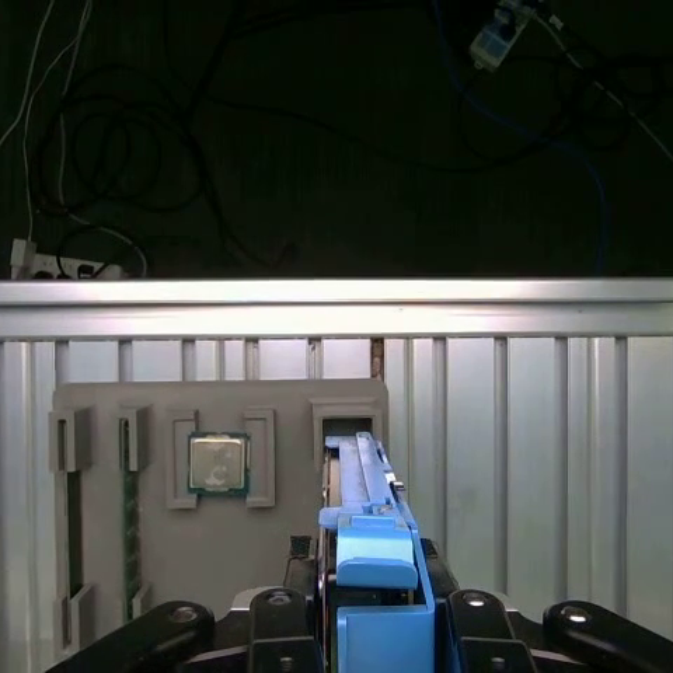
If both were the same real size, which would look bigger in the photo: the processor chip at [218, 461] or the disk? the disk
Sweeping your eyes left to right across the picture, which one do you see second, the disk or the processor chip at [218, 461]? the disk
If the image were wrongly displayed as its mirror image, which way would one look from the disk to find the processor chip at [218, 461], left or right? right
Which would a lidar pulse from the camera bounce back from sooner: the processor chip at [218, 461] or the disk? the disk
